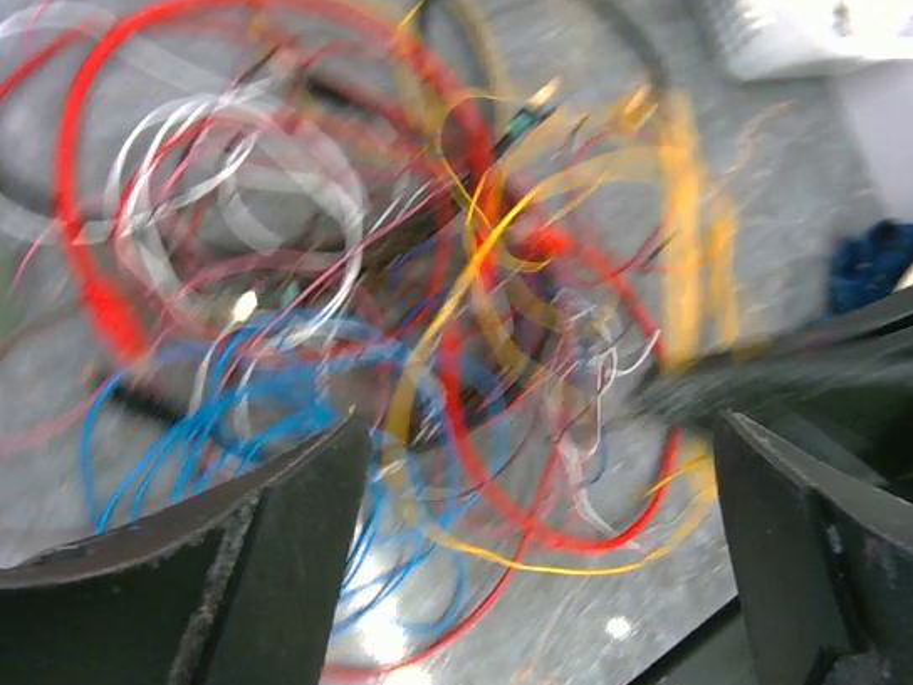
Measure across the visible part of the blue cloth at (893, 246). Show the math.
Physical size ≈ 4.9 cm
Endpoints: (881, 221), (906, 271)
Apparent size = √((906 − 881)² + (271 − 221)²) = 56 px
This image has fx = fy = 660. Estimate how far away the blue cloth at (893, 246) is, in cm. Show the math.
Depth = focal length × physical size / apparent size = 660 × 4.9 / 56 = 57.8 cm
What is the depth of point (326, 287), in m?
0.316
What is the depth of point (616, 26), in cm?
50.4
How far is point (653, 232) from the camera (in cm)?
47.3
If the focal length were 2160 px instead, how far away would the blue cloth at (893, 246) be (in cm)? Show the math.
Depth = focal length × physical size / apparent size = 2160 × 4.9 / 56 = 189.0 cm
